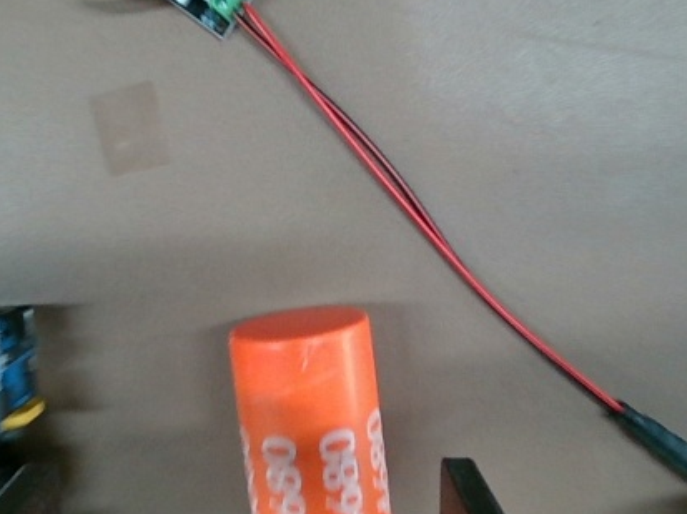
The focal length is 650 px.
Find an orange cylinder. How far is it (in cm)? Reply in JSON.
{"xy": [313, 473], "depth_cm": 18.9}
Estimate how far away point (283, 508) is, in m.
0.192
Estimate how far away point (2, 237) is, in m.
0.231
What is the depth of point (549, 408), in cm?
23.3
